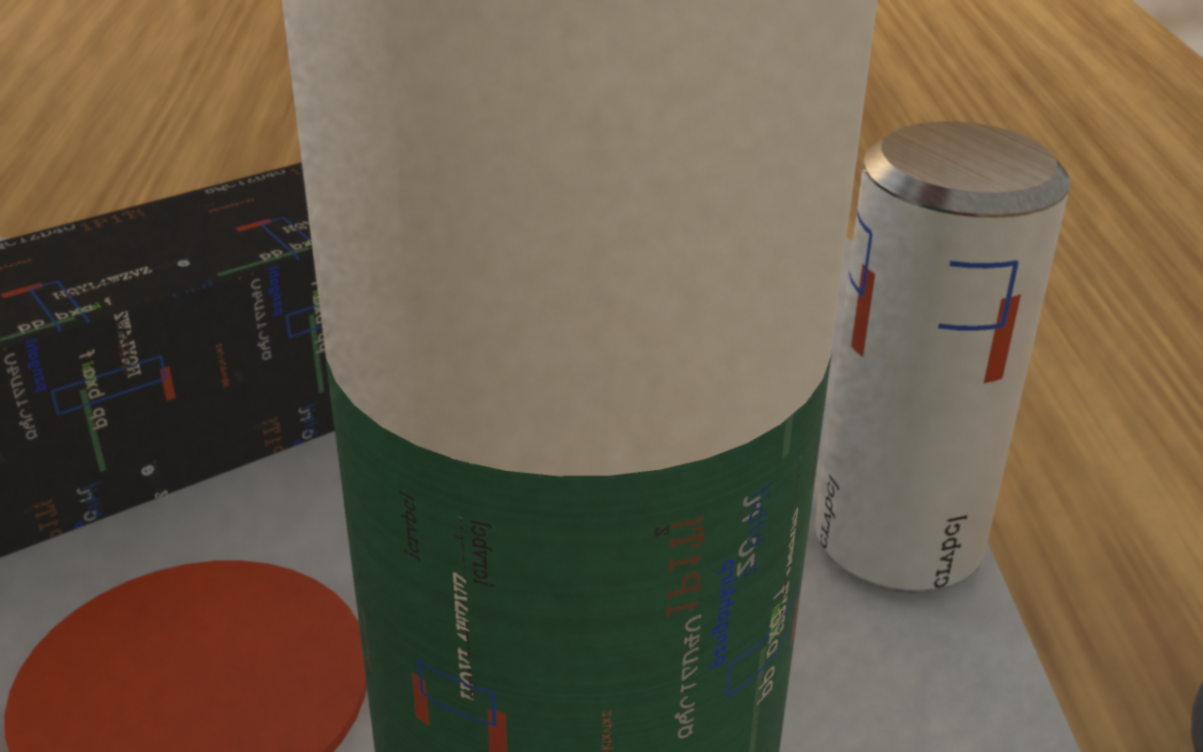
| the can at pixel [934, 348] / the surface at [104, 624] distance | 24.6 cm |
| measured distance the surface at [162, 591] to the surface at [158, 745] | 6.0 cm |
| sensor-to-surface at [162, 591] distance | 38.8 cm |
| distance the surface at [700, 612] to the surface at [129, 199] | 48.3 cm |
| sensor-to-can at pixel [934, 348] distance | 34.5 cm |
